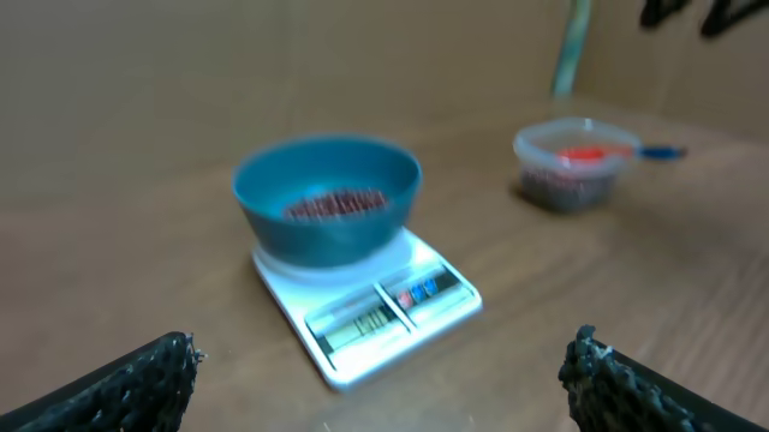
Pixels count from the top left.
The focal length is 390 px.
[request] Straight-line distance, gripper fingertips to the bowl near 327,228?
(A) 136 millimetres (B) 200 millimetres
[reply] B
